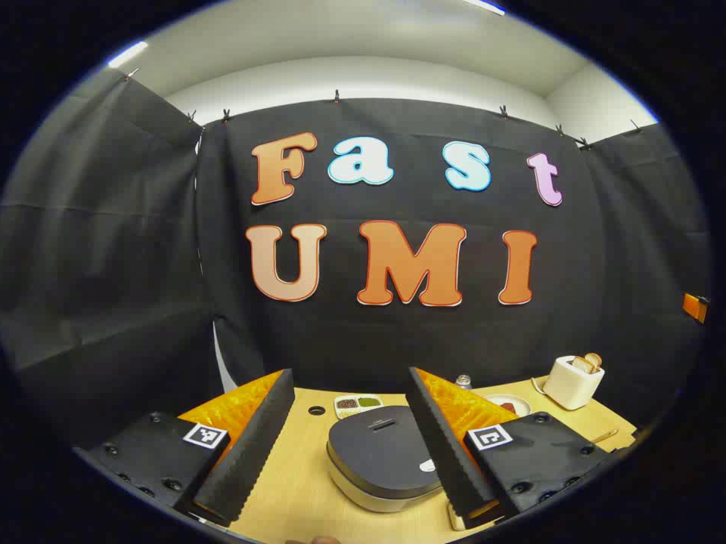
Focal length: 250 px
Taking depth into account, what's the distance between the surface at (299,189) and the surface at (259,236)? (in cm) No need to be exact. About 25cm.
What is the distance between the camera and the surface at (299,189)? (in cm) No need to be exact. 80cm from the camera.
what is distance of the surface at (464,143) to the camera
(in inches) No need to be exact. Somewhere near 30in.
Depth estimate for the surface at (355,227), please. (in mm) It's about 790mm away.
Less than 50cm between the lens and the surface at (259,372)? No
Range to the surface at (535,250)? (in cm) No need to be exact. 75cm.
